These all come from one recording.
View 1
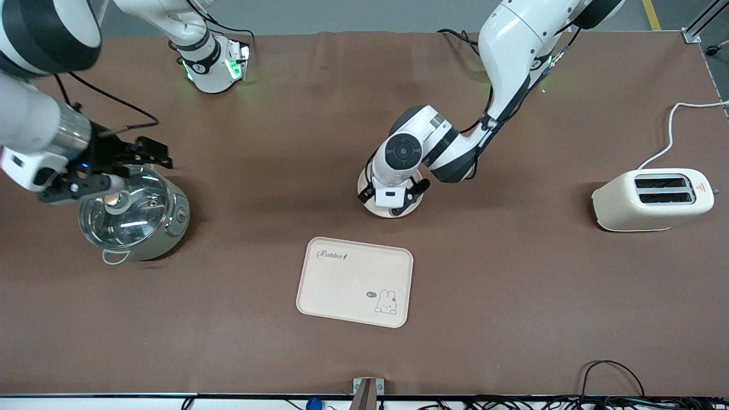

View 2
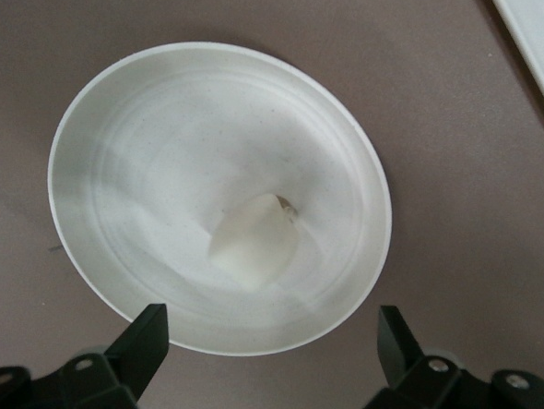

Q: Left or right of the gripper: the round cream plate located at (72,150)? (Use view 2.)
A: left
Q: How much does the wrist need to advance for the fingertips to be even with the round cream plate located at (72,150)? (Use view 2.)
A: 4 centimetres
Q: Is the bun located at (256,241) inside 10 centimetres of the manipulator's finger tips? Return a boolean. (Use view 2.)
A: true
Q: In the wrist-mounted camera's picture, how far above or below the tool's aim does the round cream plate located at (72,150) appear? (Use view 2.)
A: up by 8 centimetres
